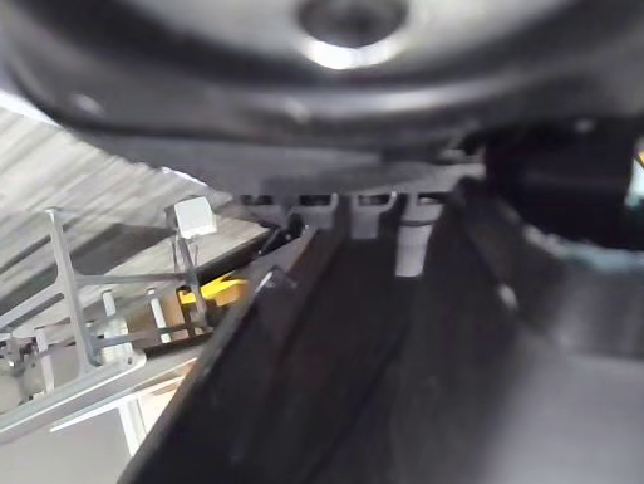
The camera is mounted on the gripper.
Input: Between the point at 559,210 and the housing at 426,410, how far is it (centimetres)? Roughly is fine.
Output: 4 cm.
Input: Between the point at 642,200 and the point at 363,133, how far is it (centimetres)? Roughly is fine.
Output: 4 cm.
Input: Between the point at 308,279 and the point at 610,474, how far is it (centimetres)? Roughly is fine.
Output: 11 cm.
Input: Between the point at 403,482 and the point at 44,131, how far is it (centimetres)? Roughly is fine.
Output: 122 cm.
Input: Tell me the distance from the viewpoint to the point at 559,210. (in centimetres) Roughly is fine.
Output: 5 cm.
